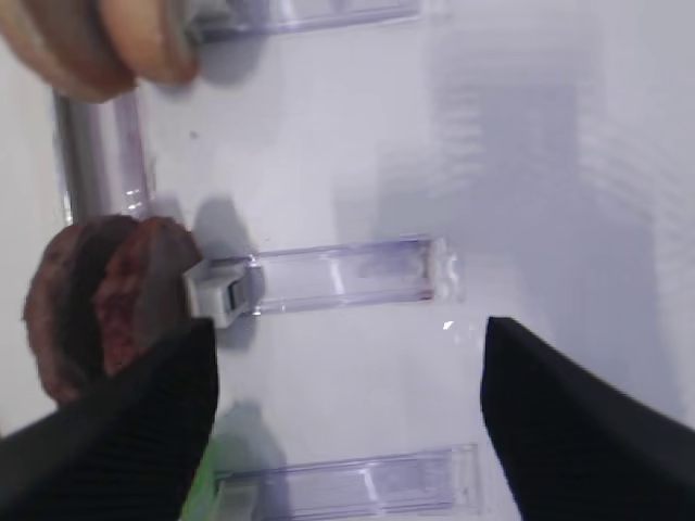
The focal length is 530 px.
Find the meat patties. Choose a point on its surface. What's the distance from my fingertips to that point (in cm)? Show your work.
Where the fingertips would meet: at (348, 352), depth ≈ 12.2 cm
Meat patties: at (98, 304), depth ≈ 20.4 cm
Forward = object depth - fingertip depth = 20.4 - 12.2 = 8.2 cm
Right of the fingertips ≈ -9.6 cm
Down from the fingertips ≈ -0.2 cm
Straight-line distance = √(forward² + right² + down²) = √(8.2² + (-9.6)² + (-0.2)²) = 12.6 cm
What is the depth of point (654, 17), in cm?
26.3
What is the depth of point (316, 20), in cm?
27.0
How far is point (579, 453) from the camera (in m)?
0.077
